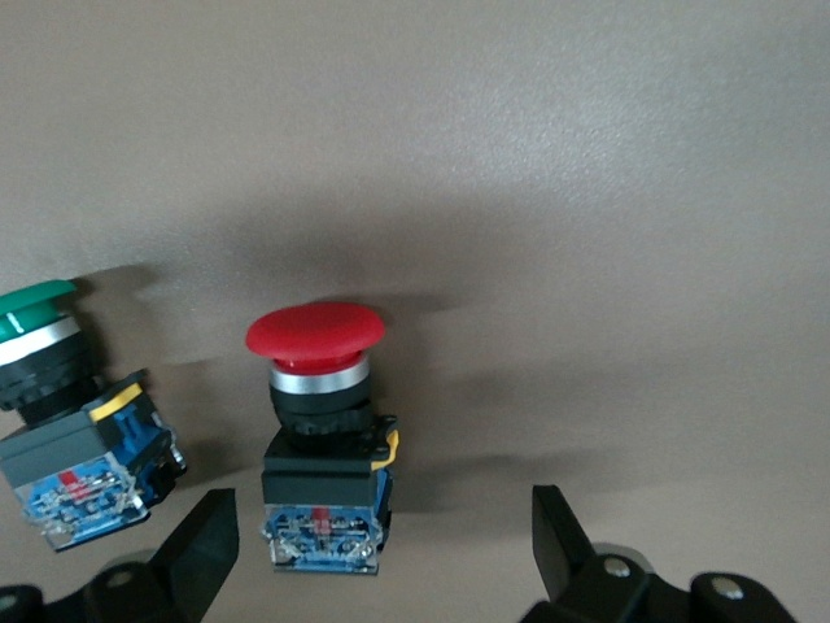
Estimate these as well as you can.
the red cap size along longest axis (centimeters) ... 3.8
